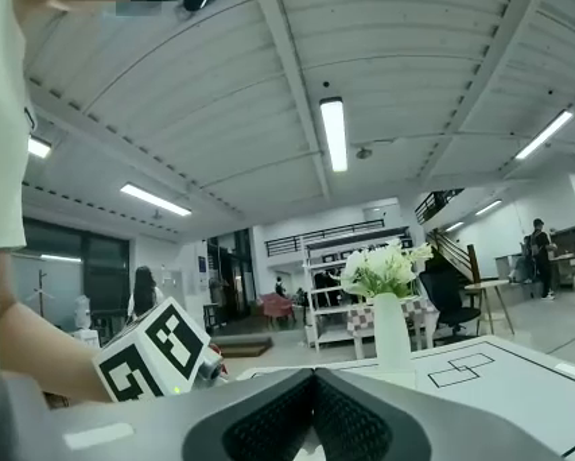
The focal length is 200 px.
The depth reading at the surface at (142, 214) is 11.5ft.
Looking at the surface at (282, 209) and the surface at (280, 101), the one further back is the surface at (282, 209).
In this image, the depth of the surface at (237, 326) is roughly 14.4ft.
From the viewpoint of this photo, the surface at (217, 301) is 14.5ft away.
